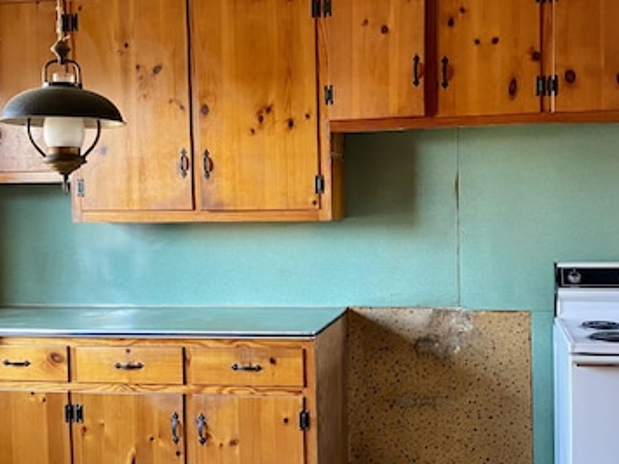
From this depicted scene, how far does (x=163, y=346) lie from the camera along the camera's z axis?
9.20ft

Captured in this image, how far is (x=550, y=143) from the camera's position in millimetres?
3063

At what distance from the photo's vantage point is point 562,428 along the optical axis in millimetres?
2673

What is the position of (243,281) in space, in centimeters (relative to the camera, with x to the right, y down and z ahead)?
(-29, 22, 333)

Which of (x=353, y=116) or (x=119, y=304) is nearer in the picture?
(x=353, y=116)

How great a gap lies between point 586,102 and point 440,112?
1.72 feet

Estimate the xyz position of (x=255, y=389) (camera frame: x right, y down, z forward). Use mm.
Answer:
(-196, 573, 2748)

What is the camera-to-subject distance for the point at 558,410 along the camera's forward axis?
9.31 ft

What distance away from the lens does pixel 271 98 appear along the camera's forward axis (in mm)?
3006

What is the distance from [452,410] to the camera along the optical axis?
3151 millimetres

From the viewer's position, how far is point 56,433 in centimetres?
291

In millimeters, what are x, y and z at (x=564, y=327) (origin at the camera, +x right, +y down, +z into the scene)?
(935, 350, 2779)

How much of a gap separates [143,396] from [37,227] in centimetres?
113

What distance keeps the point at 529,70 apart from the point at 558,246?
731 millimetres

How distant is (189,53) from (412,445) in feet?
6.11

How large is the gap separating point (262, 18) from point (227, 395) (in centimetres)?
146

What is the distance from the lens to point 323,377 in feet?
9.20

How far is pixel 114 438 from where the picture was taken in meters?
2.87

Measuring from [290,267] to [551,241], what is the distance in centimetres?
109
